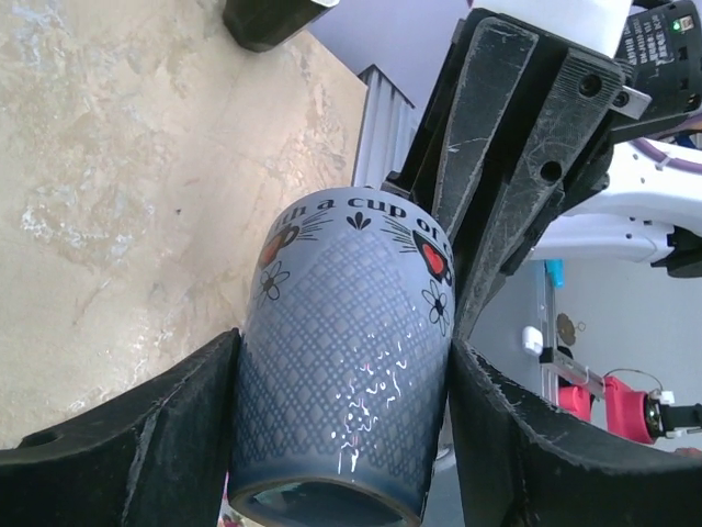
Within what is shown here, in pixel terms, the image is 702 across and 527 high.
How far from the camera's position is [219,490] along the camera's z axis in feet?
0.387

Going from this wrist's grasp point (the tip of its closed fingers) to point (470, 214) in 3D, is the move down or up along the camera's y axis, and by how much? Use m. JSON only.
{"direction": "up", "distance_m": 0.044}

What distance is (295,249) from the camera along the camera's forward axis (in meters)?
0.139

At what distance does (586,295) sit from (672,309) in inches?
15.65

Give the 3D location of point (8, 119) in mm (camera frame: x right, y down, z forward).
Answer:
(-245, -103, 344)

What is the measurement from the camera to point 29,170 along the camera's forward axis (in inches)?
13.66

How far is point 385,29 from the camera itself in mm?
620

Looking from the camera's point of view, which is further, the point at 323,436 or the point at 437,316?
the point at 437,316

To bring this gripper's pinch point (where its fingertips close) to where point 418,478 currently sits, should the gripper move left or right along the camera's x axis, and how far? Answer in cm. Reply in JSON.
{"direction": "right", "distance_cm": 1.7}

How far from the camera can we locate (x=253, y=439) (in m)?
0.108

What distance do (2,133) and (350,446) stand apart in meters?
0.367

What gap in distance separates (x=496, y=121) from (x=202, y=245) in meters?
0.325

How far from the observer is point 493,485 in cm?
8.6

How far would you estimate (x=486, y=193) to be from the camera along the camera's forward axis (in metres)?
0.173

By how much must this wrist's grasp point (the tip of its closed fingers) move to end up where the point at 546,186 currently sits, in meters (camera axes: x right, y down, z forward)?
(0.073, -0.054, 0.020)

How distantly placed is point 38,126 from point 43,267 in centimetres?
10.7

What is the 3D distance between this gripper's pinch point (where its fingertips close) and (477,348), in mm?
611

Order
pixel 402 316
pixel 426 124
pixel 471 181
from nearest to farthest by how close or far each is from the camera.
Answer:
pixel 402 316 → pixel 471 181 → pixel 426 124

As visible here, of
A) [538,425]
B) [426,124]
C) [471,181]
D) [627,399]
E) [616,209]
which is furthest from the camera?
[627,399]

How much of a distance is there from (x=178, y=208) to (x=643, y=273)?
2.468 meters

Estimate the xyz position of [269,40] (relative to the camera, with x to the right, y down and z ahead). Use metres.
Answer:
(-0.085, -0.234, 0.498)

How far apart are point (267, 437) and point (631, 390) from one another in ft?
3.671

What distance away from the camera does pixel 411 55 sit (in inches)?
25.64

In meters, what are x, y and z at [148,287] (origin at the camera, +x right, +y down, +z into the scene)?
(-0.165, 0.019, 0.390)

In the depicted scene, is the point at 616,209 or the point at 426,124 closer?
the point at 426,124

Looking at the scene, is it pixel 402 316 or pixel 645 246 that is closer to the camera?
pixel 402 316

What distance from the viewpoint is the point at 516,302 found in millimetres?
834
